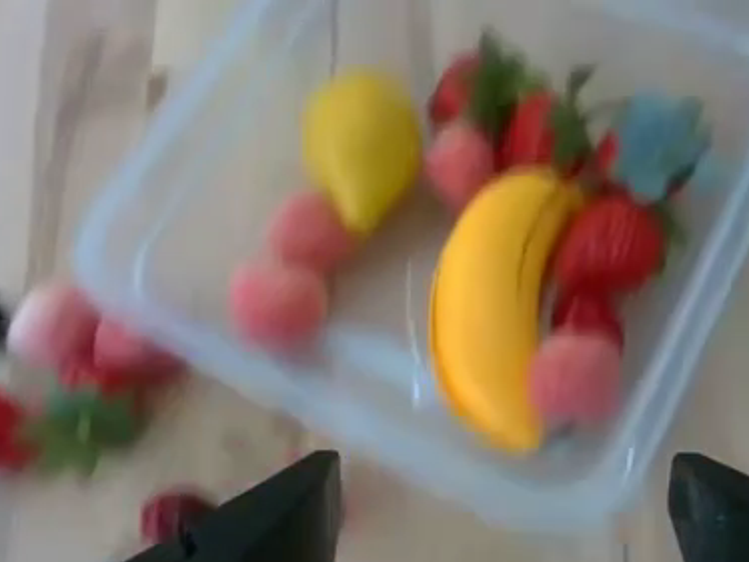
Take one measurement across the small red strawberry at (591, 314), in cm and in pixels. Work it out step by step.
True size ≈ 2.1 cm
Endpoints: (556, 304), (621, 324)
Apparent size = sqrt((621 - 556)^2 + (324 - 304)^2) = 68 px
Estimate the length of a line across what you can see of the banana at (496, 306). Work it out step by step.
True size ≈ 8.7 cm
Endpoints: (475, 431), (519, 170)
Apparent size = sqrt((519 - 475)^2 + (431 - 170)^2) = 265 px
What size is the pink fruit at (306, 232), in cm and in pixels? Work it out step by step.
True size ≈ 2.8 cm
Endpoints: (282, 204), (335, 266)
Apparent size = sqrt((335 - 282)^2 + (266 - 204)^2) = 82 px
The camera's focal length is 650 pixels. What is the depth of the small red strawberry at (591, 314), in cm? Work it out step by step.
Distance from the camera = focal length * true size / apparent size = 650 * 2.1 / 68 = 20.1 cm
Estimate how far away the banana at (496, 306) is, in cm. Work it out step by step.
Distance from the camera = focal length * true size / apparent size = 650 * 8.7 / 265 = 21.3 cm
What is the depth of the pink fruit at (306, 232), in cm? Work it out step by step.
Distance from the camera = focal length * true size / apparent size = 650 * 2.8 / 82 = 22.2 cm
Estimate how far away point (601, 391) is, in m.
0.192
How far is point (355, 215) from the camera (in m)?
0.226
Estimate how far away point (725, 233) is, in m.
0.231
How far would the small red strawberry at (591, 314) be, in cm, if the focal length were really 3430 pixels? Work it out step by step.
Distance from the camera = focal length * true size / apparent size = 3430 * 2.1 / 68 = 105.9 cm
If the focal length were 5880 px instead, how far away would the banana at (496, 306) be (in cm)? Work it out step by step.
Distance from the camera = focal length * true size / apparent size = 5880 * 8.7 / 265 = 193.0 cm
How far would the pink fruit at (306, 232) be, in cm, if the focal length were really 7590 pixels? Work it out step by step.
Distance from the camera = focal length * true size / apparent size = 7590 * 2.8 / 82 = 259.2 cm
